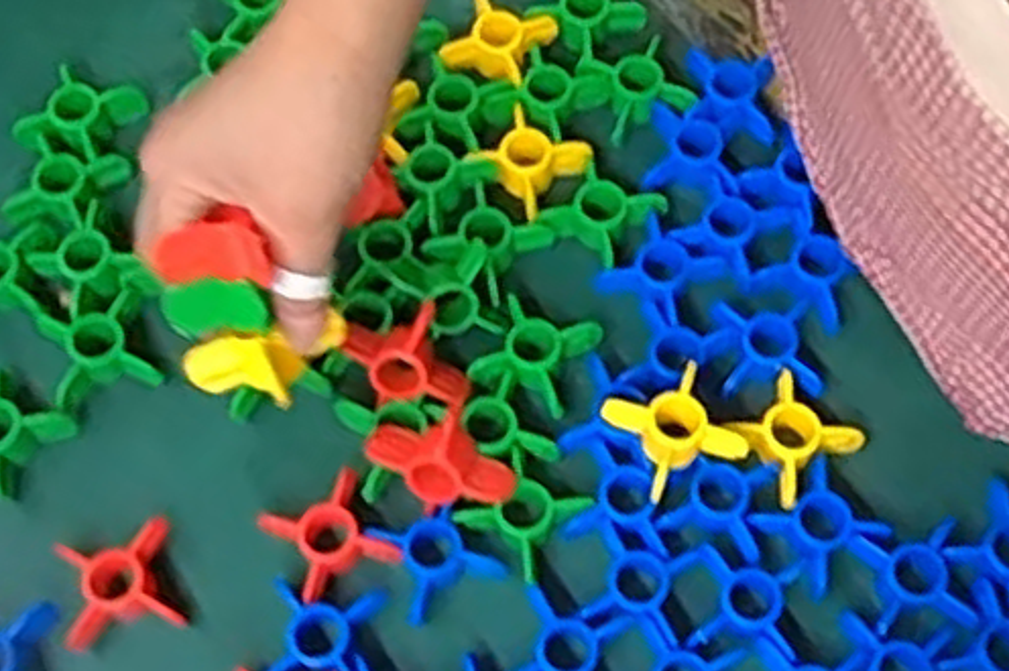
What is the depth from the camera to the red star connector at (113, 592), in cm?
46.0
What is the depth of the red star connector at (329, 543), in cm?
46.8
